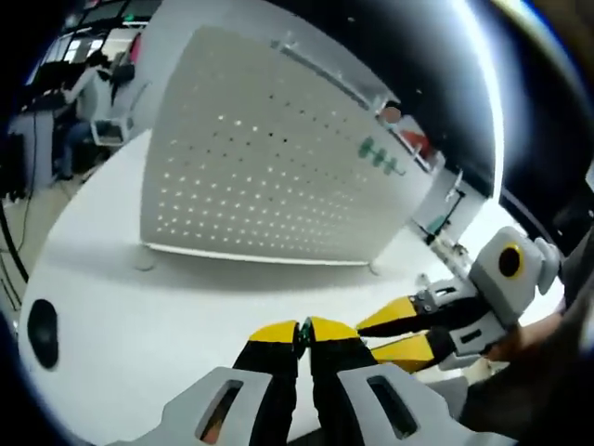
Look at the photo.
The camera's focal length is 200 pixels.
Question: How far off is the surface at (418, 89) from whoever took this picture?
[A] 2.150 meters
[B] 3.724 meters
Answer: A

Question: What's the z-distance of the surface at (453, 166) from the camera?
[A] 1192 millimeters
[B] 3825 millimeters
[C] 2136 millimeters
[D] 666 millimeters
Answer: B

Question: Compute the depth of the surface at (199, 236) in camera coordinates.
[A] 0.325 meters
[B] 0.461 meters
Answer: A

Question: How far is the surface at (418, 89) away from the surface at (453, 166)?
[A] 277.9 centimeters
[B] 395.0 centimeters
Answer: A

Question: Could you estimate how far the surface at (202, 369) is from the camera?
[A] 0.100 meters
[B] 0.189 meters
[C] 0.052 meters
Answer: B

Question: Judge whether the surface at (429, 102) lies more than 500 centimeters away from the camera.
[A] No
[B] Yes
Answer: A

